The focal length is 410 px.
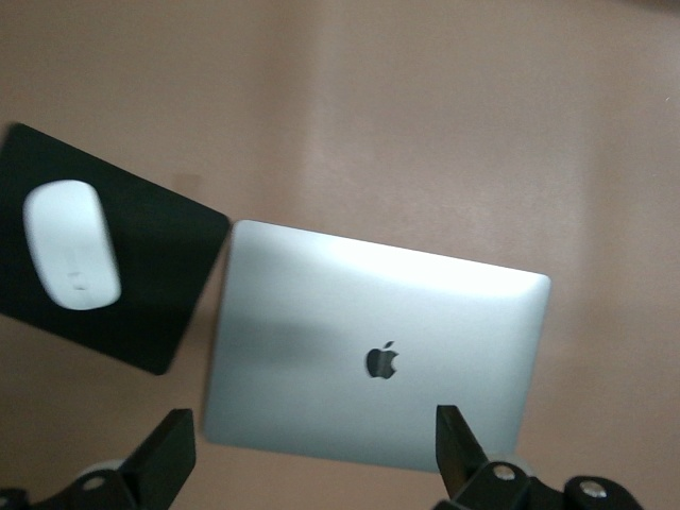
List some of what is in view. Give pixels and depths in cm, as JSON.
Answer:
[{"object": "white mouse", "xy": [70, 258], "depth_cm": 34.4}]

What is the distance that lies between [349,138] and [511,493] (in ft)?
1.073

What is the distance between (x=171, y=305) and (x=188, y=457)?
25.3cm

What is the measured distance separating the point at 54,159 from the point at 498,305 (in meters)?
0.425

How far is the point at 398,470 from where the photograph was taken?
0.407m

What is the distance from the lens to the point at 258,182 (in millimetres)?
372

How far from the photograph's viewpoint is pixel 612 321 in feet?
1.352

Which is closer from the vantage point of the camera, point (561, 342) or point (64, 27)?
point (64, 27)

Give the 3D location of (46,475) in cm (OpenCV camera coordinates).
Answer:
(-27.5, 20.0, 37.8)

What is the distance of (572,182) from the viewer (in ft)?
1.301

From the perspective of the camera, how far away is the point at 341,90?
37.2cm

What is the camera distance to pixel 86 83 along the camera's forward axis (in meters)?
0.353

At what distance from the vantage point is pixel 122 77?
1.165ft

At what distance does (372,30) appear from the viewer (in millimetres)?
369

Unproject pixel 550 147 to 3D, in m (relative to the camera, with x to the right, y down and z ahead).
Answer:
(0.199, -0.108, 0.392)

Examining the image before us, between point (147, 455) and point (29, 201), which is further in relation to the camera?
point (29, 201)

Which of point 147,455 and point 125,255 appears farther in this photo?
point 125,255

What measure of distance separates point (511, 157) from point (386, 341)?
0.211m
